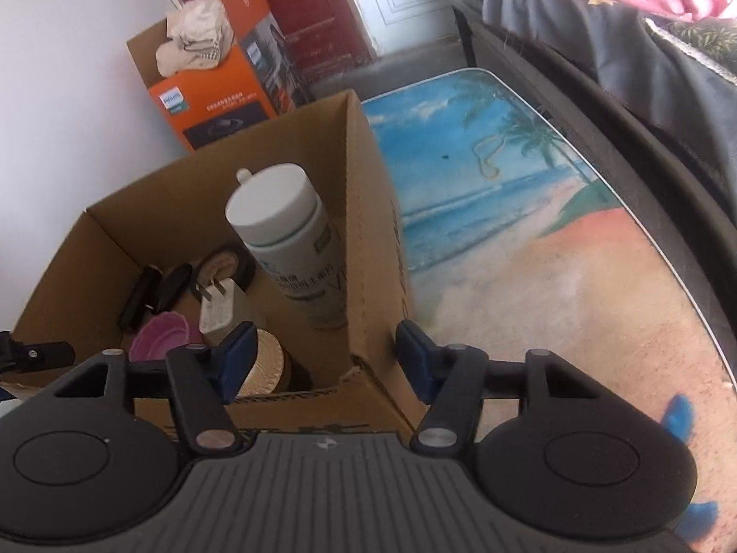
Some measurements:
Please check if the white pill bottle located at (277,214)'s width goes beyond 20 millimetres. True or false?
True.
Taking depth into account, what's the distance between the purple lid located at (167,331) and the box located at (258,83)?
1050 millimetres.
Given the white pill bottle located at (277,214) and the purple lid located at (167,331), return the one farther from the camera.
The purple lid.
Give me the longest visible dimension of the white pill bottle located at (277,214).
112 millimetres.
